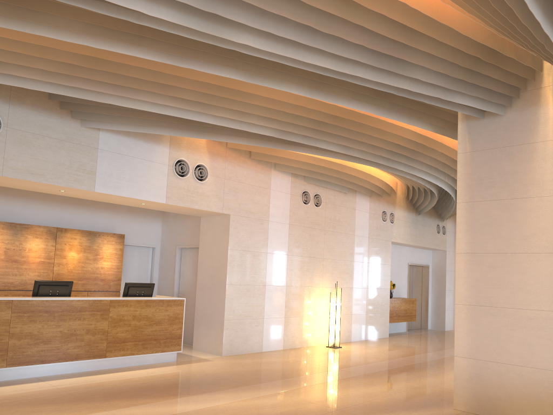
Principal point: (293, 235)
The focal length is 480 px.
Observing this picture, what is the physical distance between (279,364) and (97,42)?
5686 mm

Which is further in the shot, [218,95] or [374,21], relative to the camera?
[218,95]

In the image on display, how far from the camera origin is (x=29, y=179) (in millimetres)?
6363

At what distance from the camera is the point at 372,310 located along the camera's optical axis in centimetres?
1240

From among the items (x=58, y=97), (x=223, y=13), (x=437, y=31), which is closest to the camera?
(x=223, y=13)

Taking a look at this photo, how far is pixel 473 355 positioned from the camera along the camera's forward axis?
5.65 metres

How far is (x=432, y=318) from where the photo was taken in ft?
51.9

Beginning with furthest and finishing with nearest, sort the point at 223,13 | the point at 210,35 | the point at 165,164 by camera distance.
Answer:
the point at 165,164
the point at 210,35
the point at 223,13

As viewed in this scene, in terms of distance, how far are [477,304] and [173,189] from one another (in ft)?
16.6

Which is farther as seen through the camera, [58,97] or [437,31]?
[58,97]

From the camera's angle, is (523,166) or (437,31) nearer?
(437,31)

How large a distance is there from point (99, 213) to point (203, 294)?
9.05 ft

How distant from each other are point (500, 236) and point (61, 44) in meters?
5.37

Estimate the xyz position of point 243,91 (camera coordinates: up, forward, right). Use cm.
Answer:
(189, 629, -65)

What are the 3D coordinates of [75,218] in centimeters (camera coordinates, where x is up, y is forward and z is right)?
(32, 939, -426)

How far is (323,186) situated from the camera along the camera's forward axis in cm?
1094

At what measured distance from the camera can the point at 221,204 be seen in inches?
346

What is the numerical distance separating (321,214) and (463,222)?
525 cm

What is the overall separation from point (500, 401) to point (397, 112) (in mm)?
3598

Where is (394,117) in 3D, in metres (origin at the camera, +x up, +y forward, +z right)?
(1.47, 6.00, 1.27)

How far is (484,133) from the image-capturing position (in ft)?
19.1

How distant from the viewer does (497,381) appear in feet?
17.8

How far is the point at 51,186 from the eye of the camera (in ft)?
22.2
